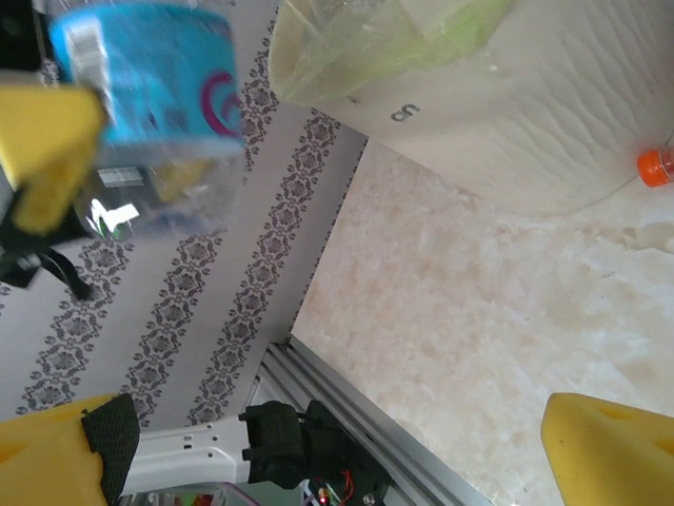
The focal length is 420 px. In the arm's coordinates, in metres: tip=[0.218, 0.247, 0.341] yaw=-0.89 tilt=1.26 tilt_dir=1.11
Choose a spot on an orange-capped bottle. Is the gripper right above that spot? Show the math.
Orange-capped bottle: pixel (656, 163)
Where the gripper would land: right of the image
Error right in the image ≈ 0.051 m (as if seen from straight overhead; perspective puts the point's pixel left of the landing spot)
Error up in the image ≈ 0.230 m
Image right, in the arm's axes = (cos(yaw), sin(yaw)) = (cos(-0.89), sin(-0.89)) = (0.629, -0.777)
Image up, in the arm's axes = (-sin(yaw), cos(yaw)) = (0.777, 0.629)
Move = error right · image right + error up · image up = 0.051 · (0.629, -0.777) + 0.230 · (0.777, 0.629) = (0.211, 0.105) m
Target = tip + move = (0.218, 0.247) + (0.211, 0.105) = (0.429, 0.352) m
Length of the move = √(0.211² + 0.105²) = 0.236 m
Lined up (within 0.02 m)? 0.236 ≥ 0.02, so no
